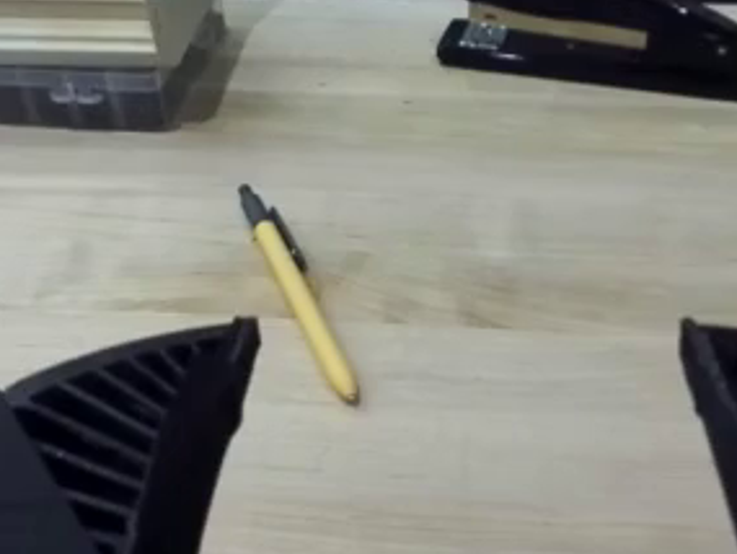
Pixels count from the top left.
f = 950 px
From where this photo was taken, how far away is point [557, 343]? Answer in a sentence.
That's 39.1 cm.

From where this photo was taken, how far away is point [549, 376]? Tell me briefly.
37.8 cm or so.

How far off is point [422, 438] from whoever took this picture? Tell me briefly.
Somewhere near 35.9 cm.

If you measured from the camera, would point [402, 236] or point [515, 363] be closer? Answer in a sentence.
Point [515, 363] is nearer.

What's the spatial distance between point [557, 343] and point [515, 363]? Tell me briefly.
~2.1 cm

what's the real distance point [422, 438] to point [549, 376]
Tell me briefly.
5.9 cm

